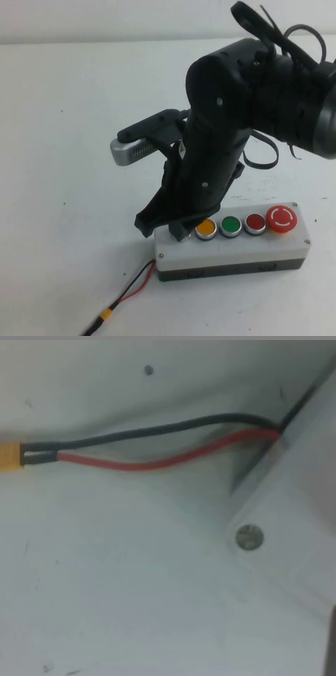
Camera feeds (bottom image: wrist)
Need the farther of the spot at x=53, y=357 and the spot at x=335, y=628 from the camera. spot at x=53, y=357
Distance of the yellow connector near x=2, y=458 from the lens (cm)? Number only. 23.3
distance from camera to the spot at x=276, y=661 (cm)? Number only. 24.2
